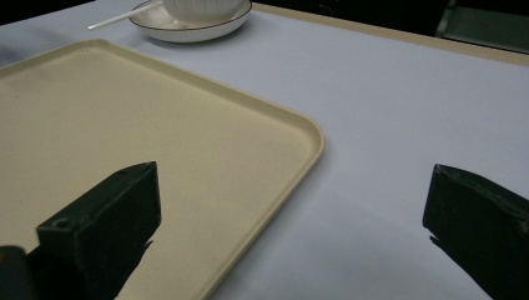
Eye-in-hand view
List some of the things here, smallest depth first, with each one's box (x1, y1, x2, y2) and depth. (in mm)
beige tray: [0, 40, 324, 300]; 269 mm
white saucer: [130, 0, 252, 42]; 413 mm

